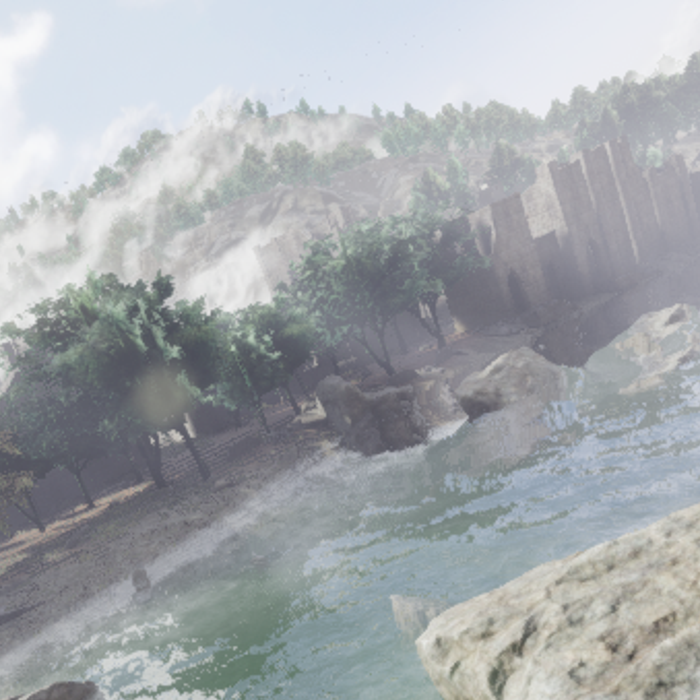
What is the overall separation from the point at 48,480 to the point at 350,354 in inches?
1336

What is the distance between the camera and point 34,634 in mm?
20945

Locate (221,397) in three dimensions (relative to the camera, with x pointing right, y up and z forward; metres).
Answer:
(-8.67, -3.25, 43.82)

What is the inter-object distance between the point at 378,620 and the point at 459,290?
49.5m

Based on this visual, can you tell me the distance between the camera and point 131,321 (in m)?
33.8

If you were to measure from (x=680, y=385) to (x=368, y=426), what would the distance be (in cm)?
1567

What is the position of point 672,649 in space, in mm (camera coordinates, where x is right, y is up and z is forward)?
(4153, -3967, 8995)

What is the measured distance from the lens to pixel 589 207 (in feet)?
236

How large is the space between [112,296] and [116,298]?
9.4 inches

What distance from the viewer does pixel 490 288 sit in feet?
207

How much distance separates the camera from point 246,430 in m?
49.9

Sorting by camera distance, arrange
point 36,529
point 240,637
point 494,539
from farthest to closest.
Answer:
point 36,529 → point 494,539 → point 240,637

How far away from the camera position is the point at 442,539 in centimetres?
2339

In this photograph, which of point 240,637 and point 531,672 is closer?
point 531,672

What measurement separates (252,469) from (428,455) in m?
10.8

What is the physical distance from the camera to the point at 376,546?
24.3 m

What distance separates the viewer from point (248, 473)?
36.1 meters

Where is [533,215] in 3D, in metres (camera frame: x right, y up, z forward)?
(16.83, 12.07, 71.34)

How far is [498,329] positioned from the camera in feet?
202

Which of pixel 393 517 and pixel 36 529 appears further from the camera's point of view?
pixel 36 529

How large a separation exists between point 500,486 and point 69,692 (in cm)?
1857

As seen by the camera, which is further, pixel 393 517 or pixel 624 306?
pixel 624 306

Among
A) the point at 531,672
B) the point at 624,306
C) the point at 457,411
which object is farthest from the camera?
the point at 624,306
